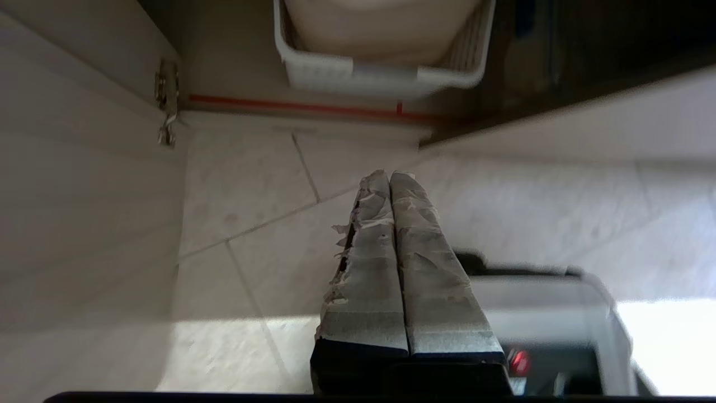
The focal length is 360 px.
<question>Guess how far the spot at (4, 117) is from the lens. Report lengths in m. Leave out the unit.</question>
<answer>0.208</answer>
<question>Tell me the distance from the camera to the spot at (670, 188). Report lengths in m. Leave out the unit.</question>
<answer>0.853</answer>
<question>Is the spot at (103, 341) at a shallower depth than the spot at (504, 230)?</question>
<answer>Yep.</answer>
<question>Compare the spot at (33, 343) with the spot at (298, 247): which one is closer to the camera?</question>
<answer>spot at (33, 343)</answer>
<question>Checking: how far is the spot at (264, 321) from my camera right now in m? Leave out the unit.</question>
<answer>0.677</answer>
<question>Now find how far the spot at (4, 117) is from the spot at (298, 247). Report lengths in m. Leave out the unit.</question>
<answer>0.501</answer>
